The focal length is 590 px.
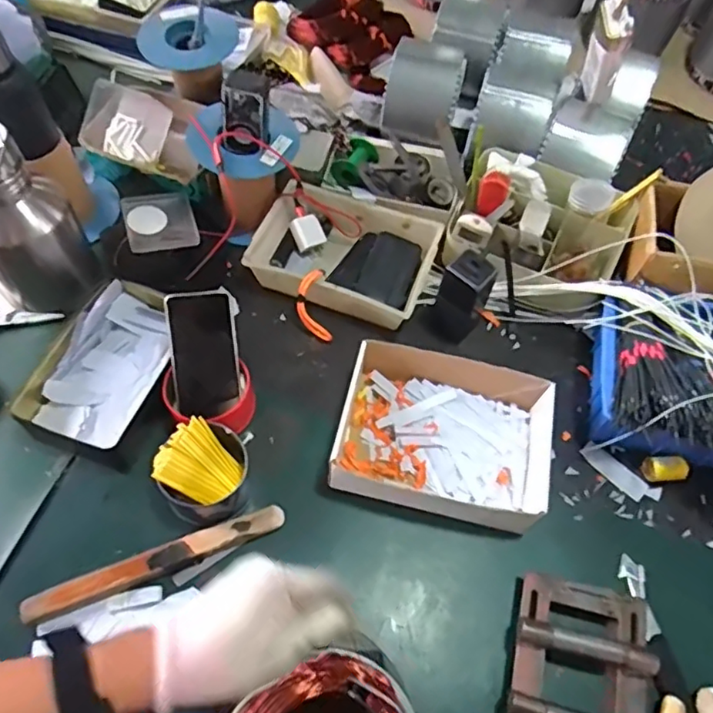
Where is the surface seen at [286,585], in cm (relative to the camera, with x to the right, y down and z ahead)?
(-4.6, 15.3, 39.3)

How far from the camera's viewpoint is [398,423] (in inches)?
29.21

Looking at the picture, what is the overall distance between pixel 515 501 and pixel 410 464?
0.133m

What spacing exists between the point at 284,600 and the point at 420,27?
126.1 centimetres

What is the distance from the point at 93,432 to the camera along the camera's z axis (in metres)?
0.708

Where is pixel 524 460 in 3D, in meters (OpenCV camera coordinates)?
(0.210, 0.130, 0.738)

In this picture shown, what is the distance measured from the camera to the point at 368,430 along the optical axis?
2.460ft

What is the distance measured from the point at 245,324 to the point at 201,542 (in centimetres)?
32.2

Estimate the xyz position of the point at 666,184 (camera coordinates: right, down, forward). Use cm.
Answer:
(43.0, -23.9, 82.0)

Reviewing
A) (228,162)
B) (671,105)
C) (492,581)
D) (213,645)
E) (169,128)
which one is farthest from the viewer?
(671,105)

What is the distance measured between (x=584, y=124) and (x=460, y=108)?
0.251 meters

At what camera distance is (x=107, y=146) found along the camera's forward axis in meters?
0.899

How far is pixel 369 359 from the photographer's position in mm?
777

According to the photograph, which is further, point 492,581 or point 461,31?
point 461,31

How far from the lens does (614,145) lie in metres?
0.839

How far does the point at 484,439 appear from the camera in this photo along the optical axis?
74.8 centimetres

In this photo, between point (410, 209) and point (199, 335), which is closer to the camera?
point (410, 209)

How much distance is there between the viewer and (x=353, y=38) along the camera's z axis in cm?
110.9

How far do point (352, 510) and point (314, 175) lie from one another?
20.07 inches

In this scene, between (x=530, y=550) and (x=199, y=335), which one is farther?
(x=199, y=335)

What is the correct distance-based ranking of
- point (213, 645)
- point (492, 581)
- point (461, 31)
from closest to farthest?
point (213, 645) → point (492, 581) → point (461, 31)

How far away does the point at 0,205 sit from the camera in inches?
27.26

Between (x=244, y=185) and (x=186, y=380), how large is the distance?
0.555 metres
